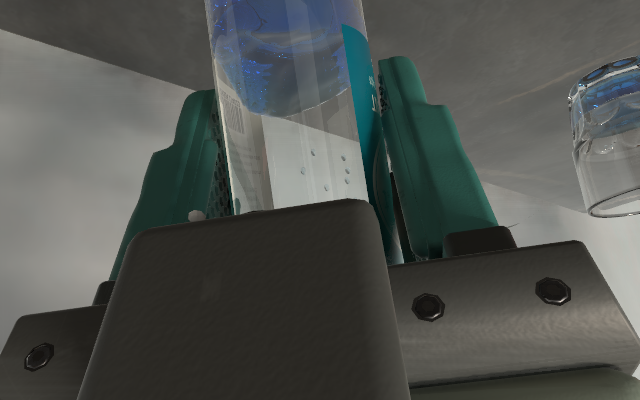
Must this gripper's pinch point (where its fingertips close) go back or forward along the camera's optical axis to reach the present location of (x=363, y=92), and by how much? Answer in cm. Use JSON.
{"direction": "back", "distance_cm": 3.3}

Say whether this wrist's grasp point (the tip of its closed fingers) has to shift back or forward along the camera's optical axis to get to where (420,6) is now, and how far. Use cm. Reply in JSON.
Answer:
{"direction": "forward", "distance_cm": 8.8}

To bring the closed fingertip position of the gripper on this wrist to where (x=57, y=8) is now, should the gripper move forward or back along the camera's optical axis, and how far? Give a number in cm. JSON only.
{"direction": "forward", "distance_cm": 6.2}

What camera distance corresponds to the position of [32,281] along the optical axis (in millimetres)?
236

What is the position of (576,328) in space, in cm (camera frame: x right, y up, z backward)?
(3.4, -1.7, -6.3)

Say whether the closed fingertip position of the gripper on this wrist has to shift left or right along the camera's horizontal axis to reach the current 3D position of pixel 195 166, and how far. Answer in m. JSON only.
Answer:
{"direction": "left", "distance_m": 0.027}

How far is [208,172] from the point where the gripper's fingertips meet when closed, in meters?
0.05

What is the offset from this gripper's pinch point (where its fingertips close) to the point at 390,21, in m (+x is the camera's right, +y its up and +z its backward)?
(0.043, 0.066, -0.096)

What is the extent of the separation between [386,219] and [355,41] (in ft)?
0.15

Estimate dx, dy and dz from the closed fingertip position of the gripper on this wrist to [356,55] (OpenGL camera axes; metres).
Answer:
(0.015, 0.008, 0.033)

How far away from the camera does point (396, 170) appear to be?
0.11 metres

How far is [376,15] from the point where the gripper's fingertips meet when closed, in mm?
118

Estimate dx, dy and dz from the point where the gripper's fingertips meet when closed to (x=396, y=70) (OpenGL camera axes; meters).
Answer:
(0.027, 0.008, 0.020)

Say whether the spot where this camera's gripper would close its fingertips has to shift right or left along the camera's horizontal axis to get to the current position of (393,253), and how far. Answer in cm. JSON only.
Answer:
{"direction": "right", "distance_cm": 2.5}

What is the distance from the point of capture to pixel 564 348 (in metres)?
0.06

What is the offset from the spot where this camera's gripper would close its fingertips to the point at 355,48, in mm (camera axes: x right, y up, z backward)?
(15, 10, 33)

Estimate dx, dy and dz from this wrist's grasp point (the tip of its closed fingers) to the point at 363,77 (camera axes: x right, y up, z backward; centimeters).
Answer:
(1.7, 0.3, 3.2)

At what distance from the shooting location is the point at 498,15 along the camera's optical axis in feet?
0.84
